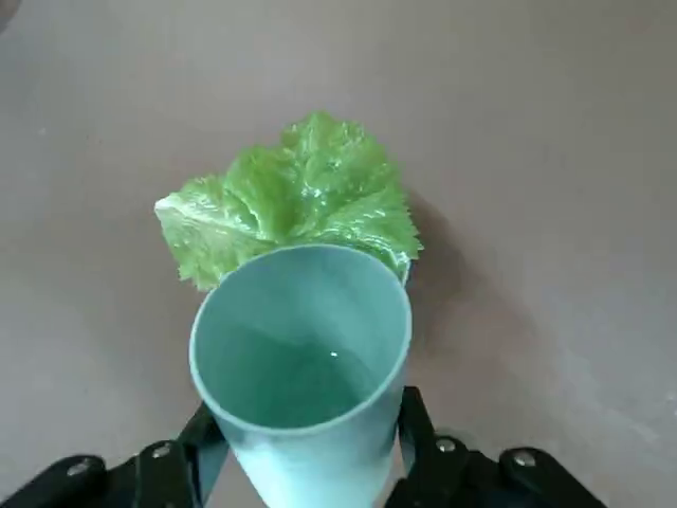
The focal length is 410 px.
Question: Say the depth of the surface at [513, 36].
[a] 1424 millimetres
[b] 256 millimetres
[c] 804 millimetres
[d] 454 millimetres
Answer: b

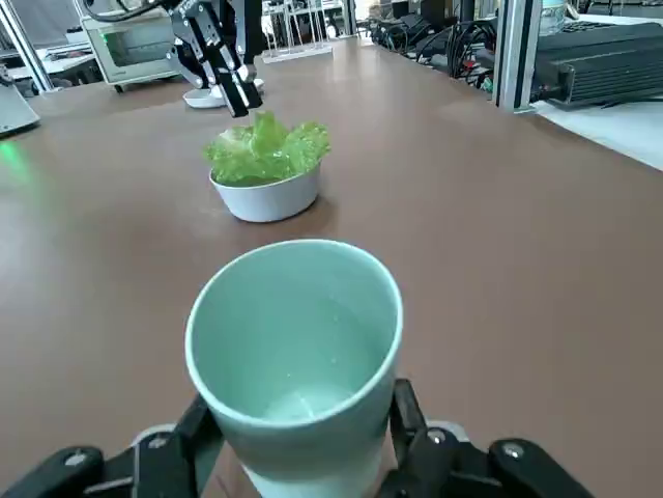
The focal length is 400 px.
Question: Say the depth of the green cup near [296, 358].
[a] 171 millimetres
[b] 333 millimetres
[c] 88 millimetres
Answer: a

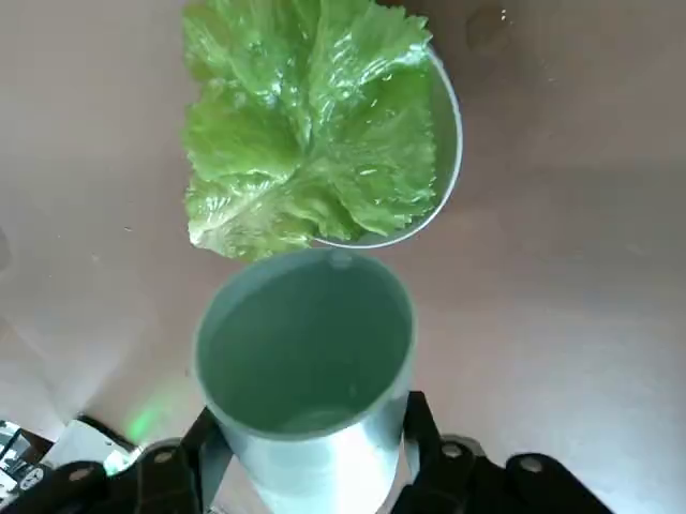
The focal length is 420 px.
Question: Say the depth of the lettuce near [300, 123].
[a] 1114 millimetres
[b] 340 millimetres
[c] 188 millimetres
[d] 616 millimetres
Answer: c

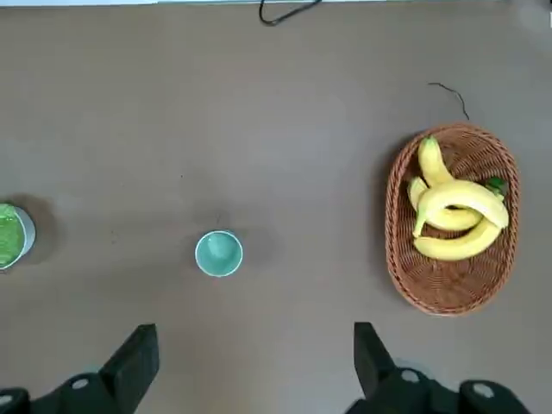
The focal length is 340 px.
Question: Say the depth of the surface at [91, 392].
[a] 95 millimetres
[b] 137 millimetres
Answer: a

